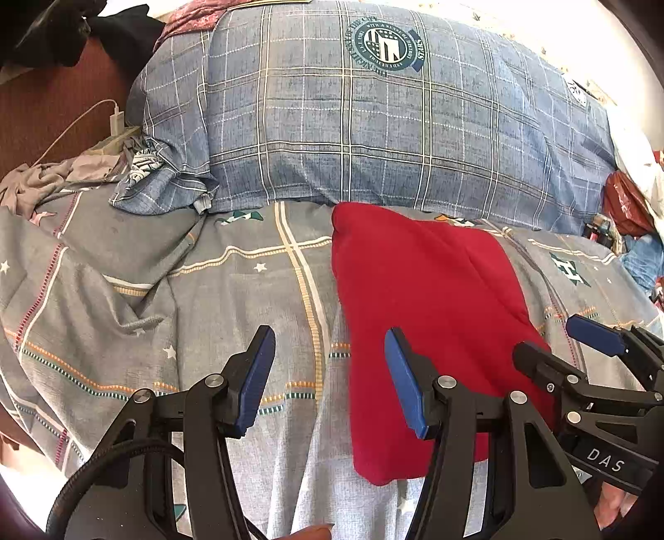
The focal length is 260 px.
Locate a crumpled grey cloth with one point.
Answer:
[42,179]

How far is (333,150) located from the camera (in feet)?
1.36

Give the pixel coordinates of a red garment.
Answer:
(428, 291)

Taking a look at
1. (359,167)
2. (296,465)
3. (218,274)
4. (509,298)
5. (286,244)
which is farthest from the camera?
(359,167)

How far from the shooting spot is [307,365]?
0.690 feet

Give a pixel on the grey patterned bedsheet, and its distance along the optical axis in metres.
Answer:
[233, 299], 0.262 metres

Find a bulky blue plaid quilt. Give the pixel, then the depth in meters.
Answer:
[374, 137], 0.404 meters

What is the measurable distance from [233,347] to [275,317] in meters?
0.05

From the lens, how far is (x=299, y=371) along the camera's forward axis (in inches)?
8.10

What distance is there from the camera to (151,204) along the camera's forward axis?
0.33 m

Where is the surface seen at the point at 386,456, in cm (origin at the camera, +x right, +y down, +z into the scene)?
(3.4, 10.6, 11.7)

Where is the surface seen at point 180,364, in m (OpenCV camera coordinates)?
(-0.137, 0.085, 0.199)

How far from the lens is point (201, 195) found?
0.42m

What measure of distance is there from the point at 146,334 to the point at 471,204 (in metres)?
0.57

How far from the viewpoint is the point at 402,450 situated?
0.12m

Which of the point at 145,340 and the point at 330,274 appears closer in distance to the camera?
the point at 145,340

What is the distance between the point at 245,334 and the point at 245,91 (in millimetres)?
426

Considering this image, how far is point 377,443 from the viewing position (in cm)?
12.4

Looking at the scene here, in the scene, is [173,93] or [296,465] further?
[173,93]

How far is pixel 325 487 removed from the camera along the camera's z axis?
0.13 metres

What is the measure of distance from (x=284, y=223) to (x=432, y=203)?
0.934 feet
